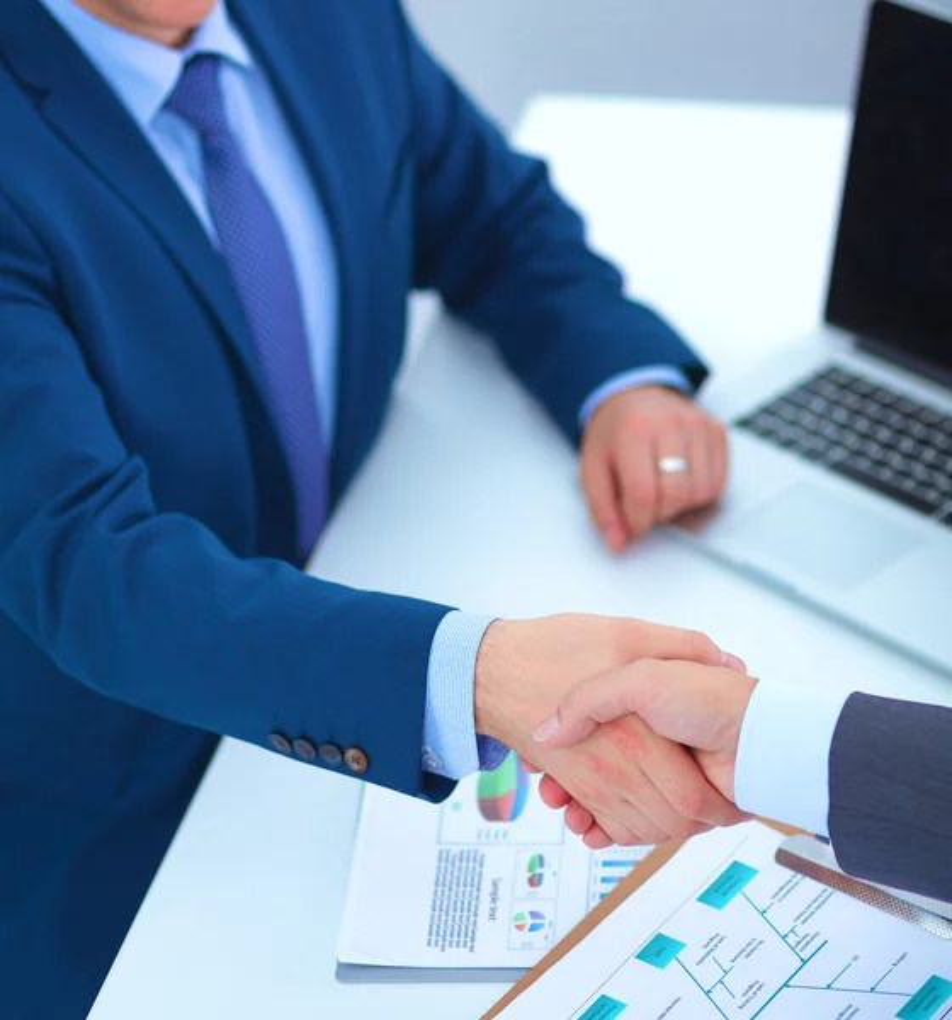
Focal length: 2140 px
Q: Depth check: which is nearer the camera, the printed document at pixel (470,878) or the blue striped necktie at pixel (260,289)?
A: The printed document.
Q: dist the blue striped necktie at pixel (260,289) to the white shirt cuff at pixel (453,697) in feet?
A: 1.3 ft.
